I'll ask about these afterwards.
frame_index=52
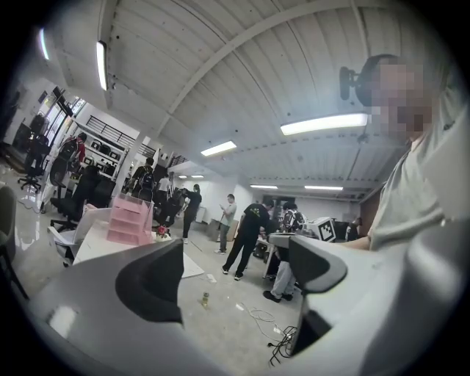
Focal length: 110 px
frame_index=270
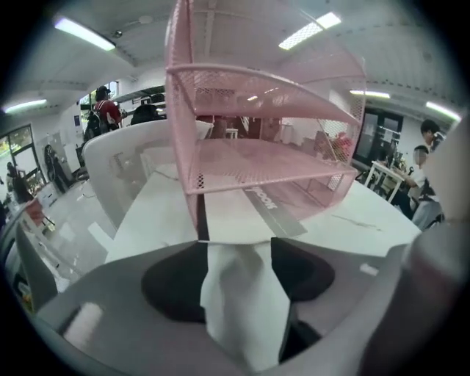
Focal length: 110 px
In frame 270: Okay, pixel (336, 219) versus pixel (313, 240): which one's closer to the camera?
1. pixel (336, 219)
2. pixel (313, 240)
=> 2
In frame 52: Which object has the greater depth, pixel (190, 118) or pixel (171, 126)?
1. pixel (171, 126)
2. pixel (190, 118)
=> 1
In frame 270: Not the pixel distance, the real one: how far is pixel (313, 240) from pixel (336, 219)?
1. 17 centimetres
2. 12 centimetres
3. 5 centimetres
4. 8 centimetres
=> 4
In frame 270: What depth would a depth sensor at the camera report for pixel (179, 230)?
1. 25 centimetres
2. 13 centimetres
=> 2
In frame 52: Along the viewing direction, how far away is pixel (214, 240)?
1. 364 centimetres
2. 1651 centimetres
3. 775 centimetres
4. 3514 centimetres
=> 1
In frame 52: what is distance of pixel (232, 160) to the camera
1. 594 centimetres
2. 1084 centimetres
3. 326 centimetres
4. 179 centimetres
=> 3
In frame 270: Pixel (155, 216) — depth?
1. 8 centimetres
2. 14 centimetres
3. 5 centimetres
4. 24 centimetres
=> 2
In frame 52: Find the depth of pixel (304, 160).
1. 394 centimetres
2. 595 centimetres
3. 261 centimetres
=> 3
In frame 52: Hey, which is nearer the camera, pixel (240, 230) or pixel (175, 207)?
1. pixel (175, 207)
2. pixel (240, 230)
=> 2
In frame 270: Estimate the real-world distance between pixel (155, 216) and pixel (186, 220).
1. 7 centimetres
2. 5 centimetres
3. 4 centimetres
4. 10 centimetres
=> 2
